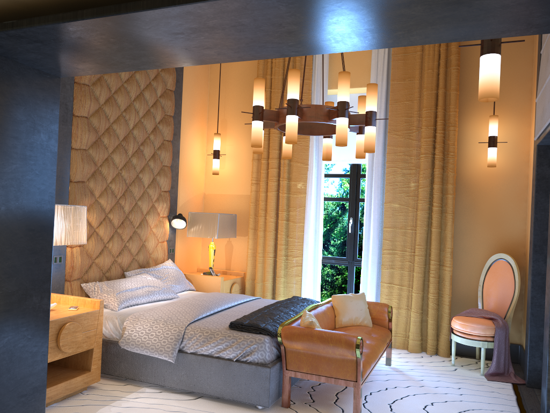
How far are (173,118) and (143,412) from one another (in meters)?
3.43

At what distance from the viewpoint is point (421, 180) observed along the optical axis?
17.0 feet

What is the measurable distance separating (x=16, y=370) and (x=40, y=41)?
1.60 metres

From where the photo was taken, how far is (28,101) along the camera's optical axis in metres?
2.40

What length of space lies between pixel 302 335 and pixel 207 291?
2398mm

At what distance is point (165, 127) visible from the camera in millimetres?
5420

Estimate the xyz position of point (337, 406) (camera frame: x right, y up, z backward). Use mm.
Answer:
(470, -1427, -3576)

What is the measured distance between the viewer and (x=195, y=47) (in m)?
2.02

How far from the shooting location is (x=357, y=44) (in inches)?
75.1

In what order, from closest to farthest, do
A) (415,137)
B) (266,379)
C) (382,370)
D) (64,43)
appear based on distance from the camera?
(64,43) < (266,379) < (382,370) < (415,137)

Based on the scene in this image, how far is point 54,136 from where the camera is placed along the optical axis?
256 cm

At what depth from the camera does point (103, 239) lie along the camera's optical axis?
460 centimetres

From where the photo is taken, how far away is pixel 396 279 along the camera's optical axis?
535 centimetres

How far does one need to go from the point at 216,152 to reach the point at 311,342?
11.1ft

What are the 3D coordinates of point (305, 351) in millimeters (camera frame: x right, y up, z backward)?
(224, -979, -3459)

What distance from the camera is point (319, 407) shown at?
11.6 ft

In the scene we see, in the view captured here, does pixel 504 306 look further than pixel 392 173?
No

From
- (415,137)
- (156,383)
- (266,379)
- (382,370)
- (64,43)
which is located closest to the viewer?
(64,43)

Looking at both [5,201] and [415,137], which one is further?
[415,137]

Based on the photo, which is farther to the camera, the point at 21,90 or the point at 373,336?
the point at 373,336

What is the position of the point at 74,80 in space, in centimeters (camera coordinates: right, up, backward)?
(-178, 121, -423)

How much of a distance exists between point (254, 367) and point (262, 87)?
6.90 feet

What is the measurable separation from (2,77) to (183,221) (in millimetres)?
3500
